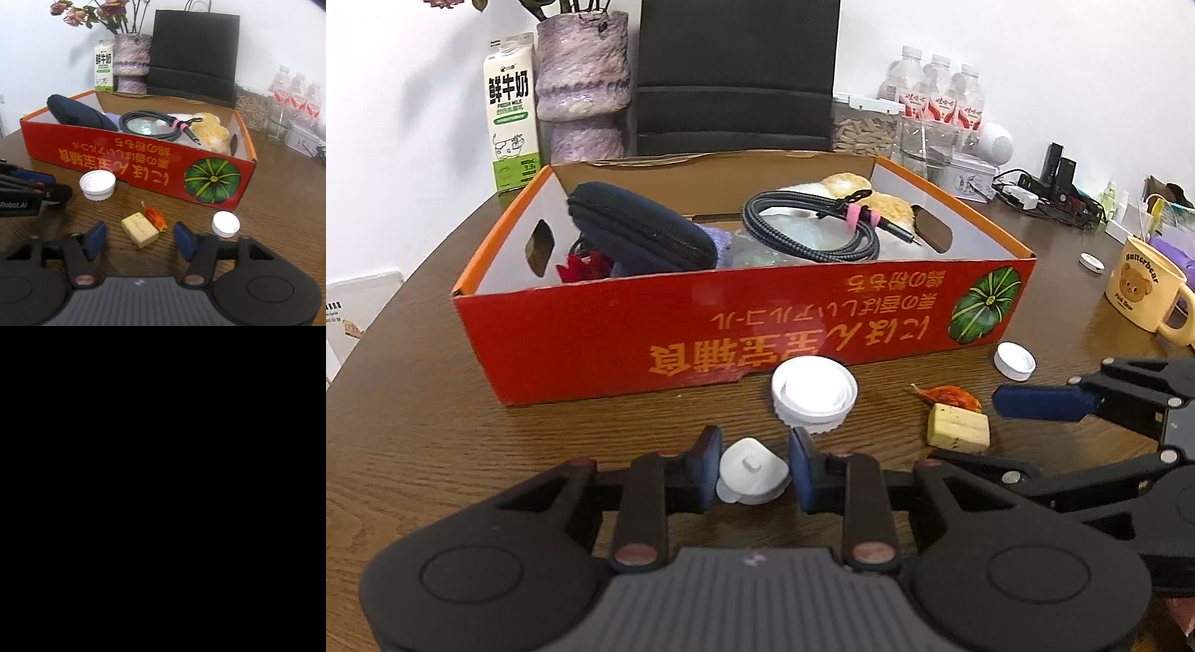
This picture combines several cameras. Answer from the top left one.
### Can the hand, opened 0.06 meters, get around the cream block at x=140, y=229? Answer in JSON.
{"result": true}

